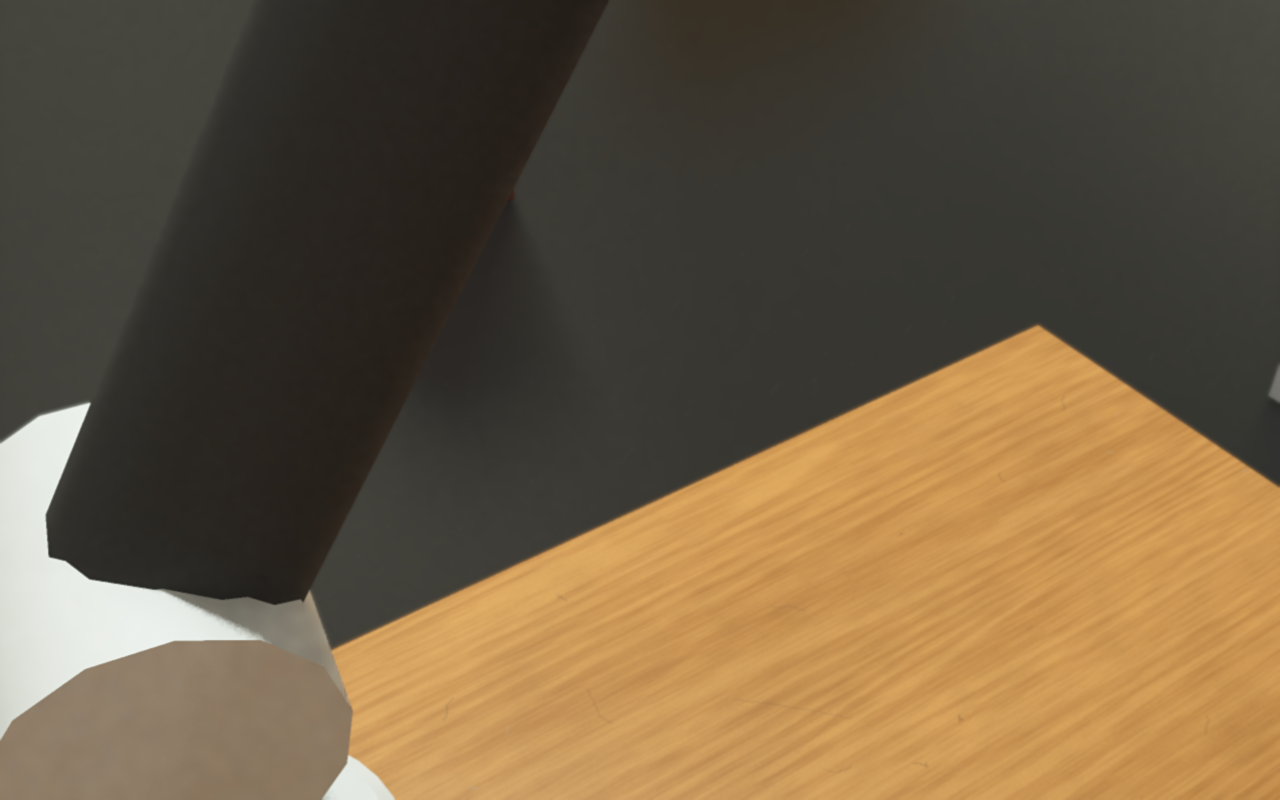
Input: Range to the point at (x=301, y=88)?
Output: It's about 20.6 cm away.
Input: Compute the depth of the point at (x=910, y=230) in camera coordinates.
Output: Looks like 221.2 cm.
Input: Please determine how far apart the point at (x=963, y=20) and the point at (x=691, y=232) are.
Output: About 93.4 cm.
Input: i need the depth for the point at (x=406, y=57)
Output: 20.2 cm from the camera.
Input: How do the point at (x=691, y=232) and the point at (x=341, y=776) compare, which is closer to the camera?
Output: The closer one is the point at (x=341, y=776).
Input: How far off is the point at (x=34, y=523) from whoever took this picture?
Output: 25.5 cm or so.
